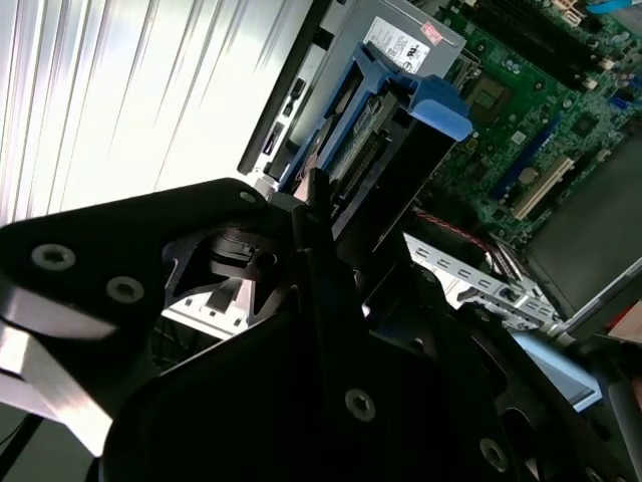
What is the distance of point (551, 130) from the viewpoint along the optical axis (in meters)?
0.424

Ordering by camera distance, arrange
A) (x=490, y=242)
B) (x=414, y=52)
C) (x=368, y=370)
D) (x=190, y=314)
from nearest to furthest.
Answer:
1. (x=368, y=370)
2. (x=414, y=52)
3. (x=490, y=242)
4. (x=190, y=314)

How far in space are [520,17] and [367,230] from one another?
1.183ft

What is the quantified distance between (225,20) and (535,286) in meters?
0.428

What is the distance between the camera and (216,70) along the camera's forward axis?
428 mm

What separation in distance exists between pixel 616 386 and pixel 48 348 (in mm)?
703

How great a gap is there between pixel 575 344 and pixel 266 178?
56.7 centimetres

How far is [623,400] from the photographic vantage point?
54.1cm

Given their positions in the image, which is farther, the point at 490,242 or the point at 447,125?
the point at 490,242

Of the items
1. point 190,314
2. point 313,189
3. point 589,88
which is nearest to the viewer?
point 313,189

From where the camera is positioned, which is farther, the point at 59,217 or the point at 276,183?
the point at 276,183

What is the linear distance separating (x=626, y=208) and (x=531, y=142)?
0.114 metres

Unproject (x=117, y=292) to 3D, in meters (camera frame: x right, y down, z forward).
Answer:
(-0.035, 0.009, 0.068)

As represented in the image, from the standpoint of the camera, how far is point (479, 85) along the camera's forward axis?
40.6 centimetres

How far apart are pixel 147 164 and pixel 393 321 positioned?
1.479ft

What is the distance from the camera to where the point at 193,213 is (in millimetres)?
93

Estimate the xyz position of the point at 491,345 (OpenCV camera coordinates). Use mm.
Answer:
(49, 30, 112)

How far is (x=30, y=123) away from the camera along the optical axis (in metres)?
0.464

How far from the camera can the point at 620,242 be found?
1.283ft

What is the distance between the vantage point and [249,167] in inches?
11.86

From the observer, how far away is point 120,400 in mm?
64

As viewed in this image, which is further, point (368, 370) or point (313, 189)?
point (313, 189)

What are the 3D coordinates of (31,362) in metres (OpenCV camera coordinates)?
(-0.050, 0.021, 0.068)
